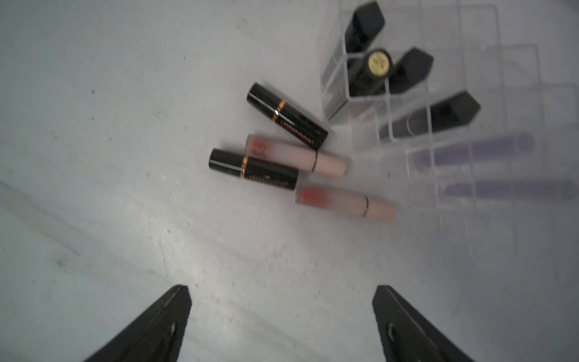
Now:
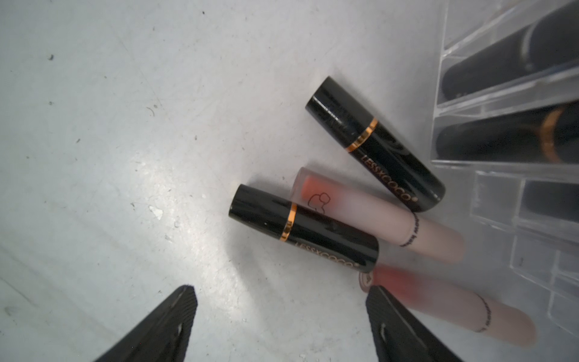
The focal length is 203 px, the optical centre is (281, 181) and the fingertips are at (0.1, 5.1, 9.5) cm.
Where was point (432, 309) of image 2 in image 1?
[335, 207]
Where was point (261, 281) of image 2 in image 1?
[235, 213]
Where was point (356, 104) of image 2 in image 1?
[272, 94]
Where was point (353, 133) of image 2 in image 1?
[273, 109]
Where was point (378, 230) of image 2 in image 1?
[295, 163]
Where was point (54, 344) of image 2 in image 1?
[94, 282]
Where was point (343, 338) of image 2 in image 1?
[294, 243]
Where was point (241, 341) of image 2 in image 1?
[226, 258]
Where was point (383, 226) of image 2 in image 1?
[297, 159]
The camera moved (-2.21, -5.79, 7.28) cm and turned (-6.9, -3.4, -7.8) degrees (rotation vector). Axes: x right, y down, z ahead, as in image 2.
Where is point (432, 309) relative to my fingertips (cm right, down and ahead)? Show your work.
Same point in image 1: (335, 207)
Lens distortion: small
Corrected for the turn = (335, 207) rotated by (6.9, 3.4, 7.8) degrees = (345, 191)
Parallax in y = 191 - 309 = -118 px
Pixels from centre = 191 - 181 = 10 px
Depth = (focal length × move down - pixels from centre × move ahead) / parallax = (203 × (-5.79) - 10 × 7.28) / (-118) = (-1175.37 - 72.8) / (-118) = -1248.17 / (-118) = 10.6 cm
Right of the camera ≈ 7.9 cm
Down from the camera ≈ 6.3 cm
Offset = (right, down, depth) - fingertips = (7.9, 6.3, 10.6) - (0.1, 5.1, 9.5) = (7.8, 1.2, 1.1) cm
Between the fingers? no
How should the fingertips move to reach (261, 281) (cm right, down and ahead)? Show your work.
Same point in image 1: (235, 213)
Lens distortion: small
Corrected for the turn = (235, 213) rotated by (6.9, 3.4, 7.8) degrees = (246, 183)
Parallax in y = 183 - 281 = -98 px
Pixels from centre = 183 - 181 = 2 px
Depth = (focal length × move down - pixels from centre × move ahead) / parallax = (203 × (-5.79) - 2 × 7.28) / (-98) = (-1175.37 - 14.56) / (-98) = -1189.93 / (-98) = 12.1 cm
Right of the camera ≈ -1.2 cm
Down from the camera ≈ 5.6 cm
Offset = (right, down, depth) - fingertips = (-1.2, 5.6, 12.1) - (0.1, 5.1, 9.5) = (-1.3, 0.5, 2.6) cm
Between the fingers? no
